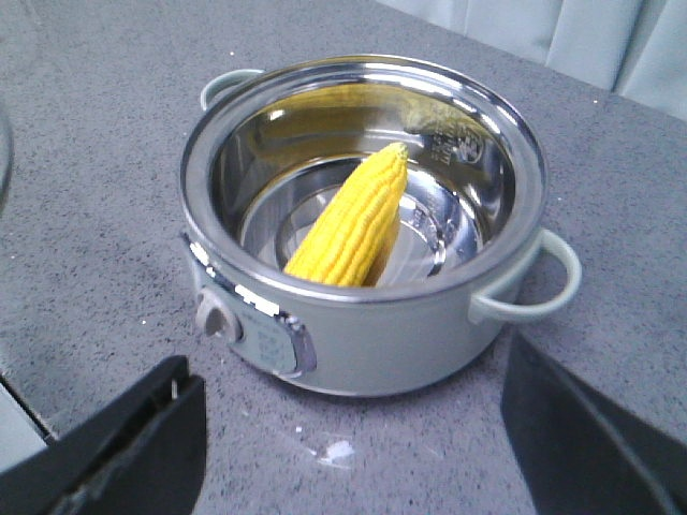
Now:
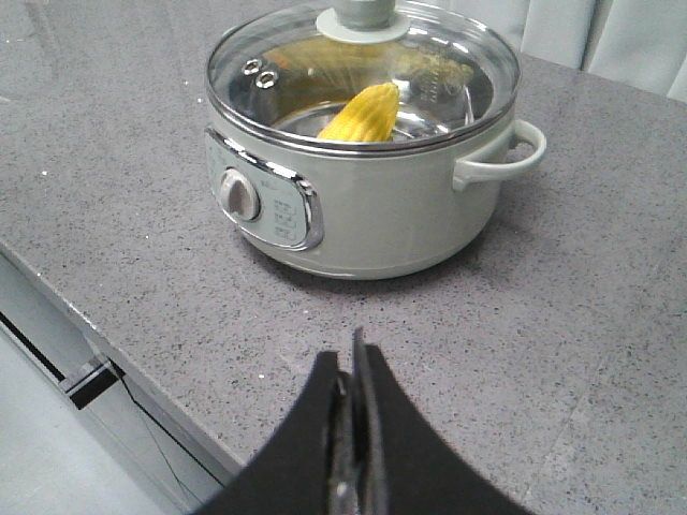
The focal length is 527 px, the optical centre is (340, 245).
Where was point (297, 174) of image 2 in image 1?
[284, 310]
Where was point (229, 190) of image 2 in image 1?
[206, 317]
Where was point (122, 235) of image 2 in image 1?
[96, 321]
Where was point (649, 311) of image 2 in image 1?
[685, 433]
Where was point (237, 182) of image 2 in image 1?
[215, 310]
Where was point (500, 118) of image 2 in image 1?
[525, 243]
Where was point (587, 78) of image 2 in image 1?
[621, 104]
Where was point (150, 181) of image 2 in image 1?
[128, 246]
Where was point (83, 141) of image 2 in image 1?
[55, 189]
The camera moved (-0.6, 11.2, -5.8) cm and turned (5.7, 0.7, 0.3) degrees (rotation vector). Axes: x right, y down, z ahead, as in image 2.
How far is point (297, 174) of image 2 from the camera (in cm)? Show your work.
In image 1: (284, 310)
Lens distortion: small
Without the rotation = (284, 310) rotated by (-5.7, -0.7, -0.3) degrees = (277, 365)
Shift in y = 365 - 174 = 191 px
Pixels from centre = 365 - 245 = 120 px
Depth = (focal length · move down - pixels from centre · move ahead) / shift = (527 · 11.2 - 120 · (-5.8)) / 191 = (5902.4 - (-696)) / 191 = 6598.4 / 191 = 34.5 cm
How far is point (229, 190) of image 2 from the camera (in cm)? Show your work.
In image 1: (206, 317)
Lens distortion: small
Without the rotation = (206, 317) rotated by (-5.7, -0.7, -0.3) degrees = (197, 372)
Shift in y = 372 - 190 = 182 px
Pixels from centre = 372 - 245 = 127 px
Depth = (focal length · move down - pixels from centre · move ahead) / shift = (527 · 11.2 - 127 · (-5.8)) / 182 = (5902.4 - (-736.6)) / 182 = 6639 / 182 = 36.5 cm
